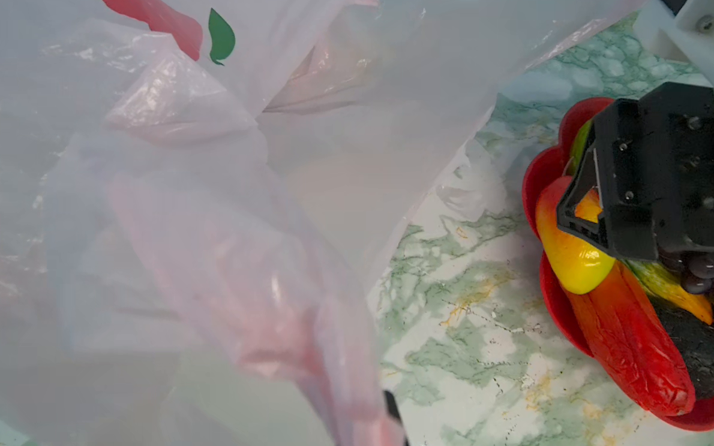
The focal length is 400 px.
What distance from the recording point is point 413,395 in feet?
1.045

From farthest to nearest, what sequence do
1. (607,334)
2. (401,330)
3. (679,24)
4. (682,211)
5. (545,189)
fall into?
(401,330)
(545,189)
(607,334)
(679,24)
(682,211)

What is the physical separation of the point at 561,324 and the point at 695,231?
155 mm

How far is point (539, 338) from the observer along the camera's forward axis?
336 mm

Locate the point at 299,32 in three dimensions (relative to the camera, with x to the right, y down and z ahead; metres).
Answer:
(-0.027, -0.087, 0.190)

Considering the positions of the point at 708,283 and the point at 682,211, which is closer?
the point at 682,211

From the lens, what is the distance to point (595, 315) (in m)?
0.276

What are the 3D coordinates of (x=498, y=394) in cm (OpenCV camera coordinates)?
(11.1, 12.2, 32.3)

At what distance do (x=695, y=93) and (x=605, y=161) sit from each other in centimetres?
4.2

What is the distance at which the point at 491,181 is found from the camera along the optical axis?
1.220 feet

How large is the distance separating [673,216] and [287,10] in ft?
0.613

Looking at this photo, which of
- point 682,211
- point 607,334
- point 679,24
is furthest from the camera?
point 607,334

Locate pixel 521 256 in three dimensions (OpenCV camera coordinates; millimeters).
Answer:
(145, 26, 353)

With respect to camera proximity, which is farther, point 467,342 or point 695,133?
point 467,342

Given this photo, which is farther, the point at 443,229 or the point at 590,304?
the point at 443,229

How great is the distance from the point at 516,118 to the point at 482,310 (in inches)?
7.18

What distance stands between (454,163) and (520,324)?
0.141m

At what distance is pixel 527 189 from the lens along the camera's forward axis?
1.042ft

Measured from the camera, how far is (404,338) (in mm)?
329

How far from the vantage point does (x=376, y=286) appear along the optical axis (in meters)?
0.337

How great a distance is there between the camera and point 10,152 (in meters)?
0.144

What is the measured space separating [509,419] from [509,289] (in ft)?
0.302

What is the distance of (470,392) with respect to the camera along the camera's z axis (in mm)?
322
